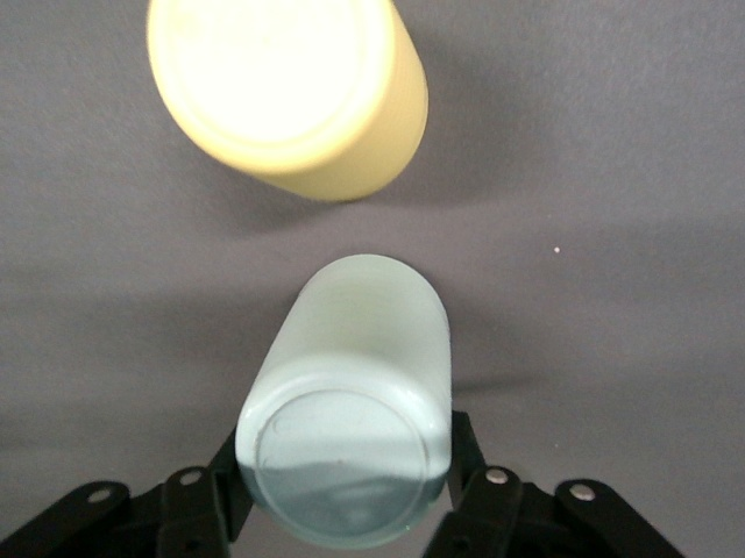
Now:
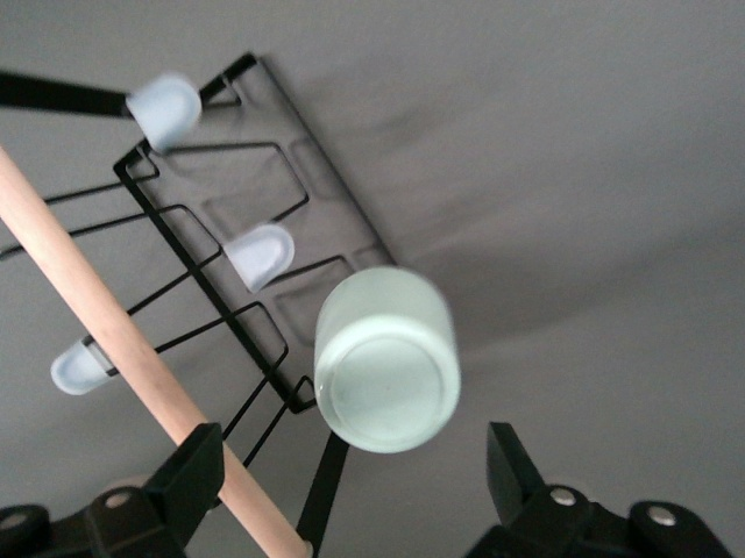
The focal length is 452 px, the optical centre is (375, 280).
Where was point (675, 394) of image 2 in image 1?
out of view
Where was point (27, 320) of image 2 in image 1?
out of view
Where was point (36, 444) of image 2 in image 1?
out of view
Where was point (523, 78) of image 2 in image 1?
[90, 304]
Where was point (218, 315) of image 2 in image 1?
out of view
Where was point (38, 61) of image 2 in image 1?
out of view
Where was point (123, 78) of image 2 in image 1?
out of view
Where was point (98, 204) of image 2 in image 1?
out of view
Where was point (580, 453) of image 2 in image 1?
out of view
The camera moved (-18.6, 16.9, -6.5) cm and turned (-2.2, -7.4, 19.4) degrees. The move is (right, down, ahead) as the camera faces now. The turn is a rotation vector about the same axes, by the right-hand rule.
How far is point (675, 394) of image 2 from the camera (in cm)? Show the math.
Match in image 1: out of view, so can't triangulate
Depth by eye ≈ 33.0 cm
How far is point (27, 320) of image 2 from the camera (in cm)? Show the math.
Match in image 1: out of view, so can't triangulate
Depth by eye ≈ 36.2 cm
